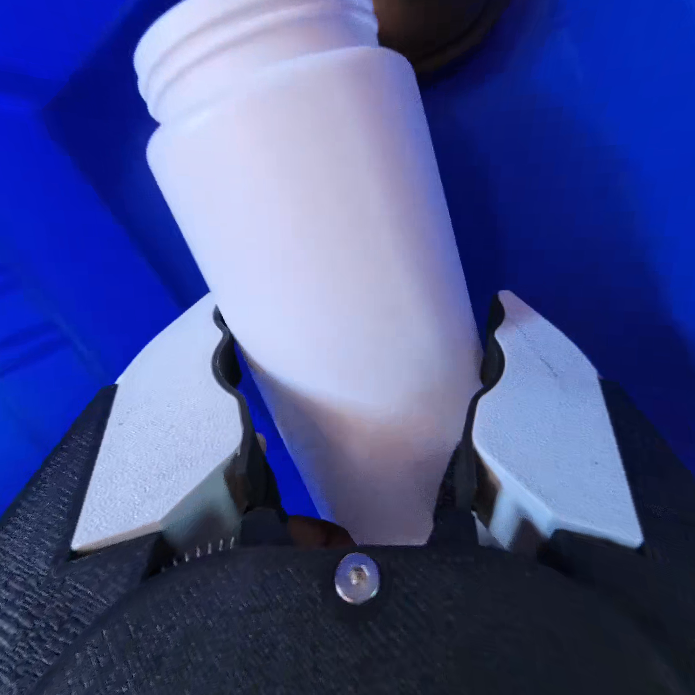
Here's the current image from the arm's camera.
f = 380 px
> What is the depth value of pixel [455, 47]?
A. 5.7 cm
B. 19.3 cm
C. 10.5 cm
D. 3.1 cm
C
> Between the bottle seen at [301, 209] and pixel [270, 138], how far is it (cm)?
1.4 cm
> Estimate depth: the bottle seen at [301, 209].
A. 3.9 cm
B. 7.3 cm
B
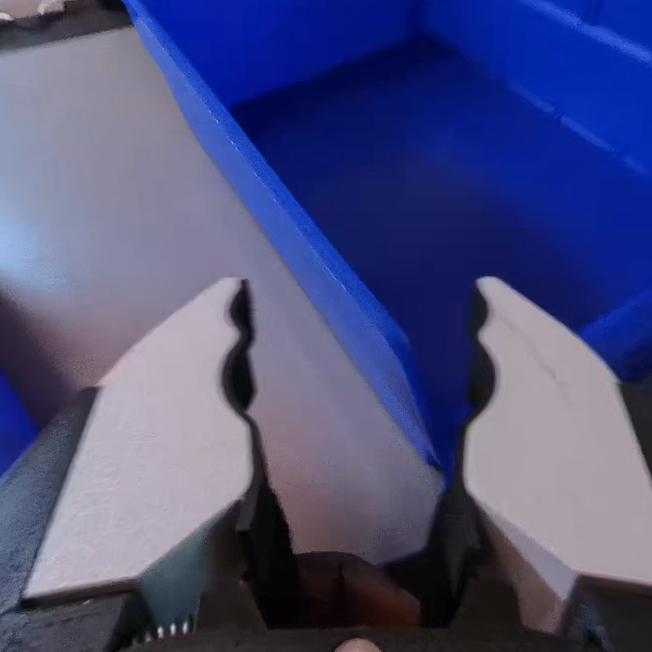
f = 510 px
> What is the depth value of the blue bin seen at [479, 53]?
A. 19.1 cm
B. 11.3 cm
C. 32.2 cm
C
> Between pixel [68, 591] and the blue bin seen at [479, 53], how far is it?
A. 35.7 cm
B. 159.4 cm
C. 16.9 cm
D. 75.4 cm
A
> Estimate depth: pixel [599, 560].
A. 6.1 cm
B. 3.7 cm
A
